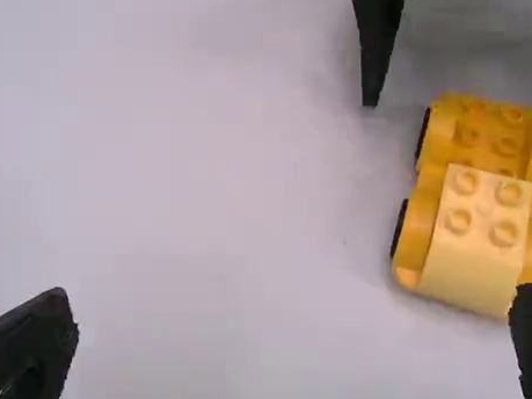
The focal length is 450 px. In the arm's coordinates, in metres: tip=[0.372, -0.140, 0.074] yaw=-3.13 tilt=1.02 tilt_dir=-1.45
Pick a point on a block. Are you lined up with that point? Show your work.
Block: at (479, 236)
Spot straight below the gripper: (341, 365)
Error right in the image ≈ 0.055 m
Error up in the image ≈ 0.037 m
Image right, in the arm's axes = (cos(yaw), sin(yaw)) = (cos(-3.13), sin(-3.13)) = (-1.000, -0.012)
Image up, in the arm's axes = (-sin(yaw), cos(yaw)) = (0.012, -1.000)
Move = error right × image right + error up × image up = 0.055 × (-1.000, -0.012) + 0.037 × (0.012, -1.000) = (-0.055, -0.038) m
Goal = tip + move = (0.372, -0.140) + (-0.055, -0.038) = (0.317, -0.178) m
Length of the move = √((-0.055)² + (-0.038)²) = 0.067 m
Lined up (within 0.02 m)? 0.067 ≥ 0.02, so no
